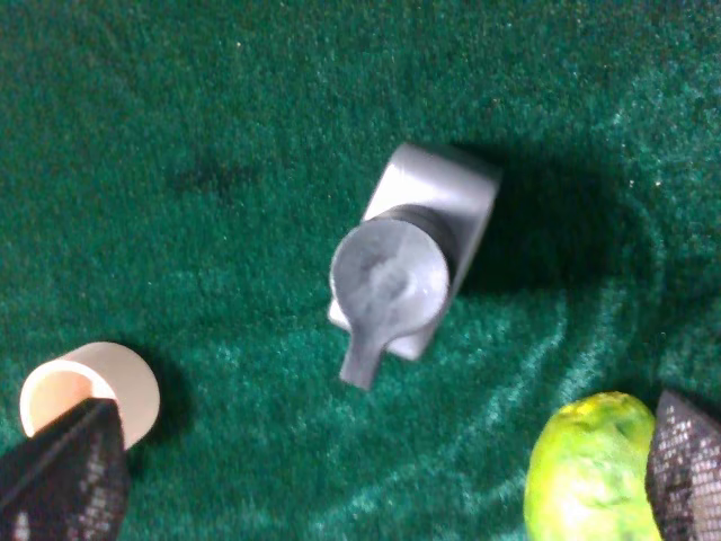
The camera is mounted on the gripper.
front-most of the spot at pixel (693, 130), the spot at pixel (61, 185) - The spot at pixel (693, 130)
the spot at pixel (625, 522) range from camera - 0.249 metres
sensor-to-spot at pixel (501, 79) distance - 0.287 metres
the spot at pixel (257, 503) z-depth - 0.351 metres
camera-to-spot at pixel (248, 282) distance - 0.329 metres
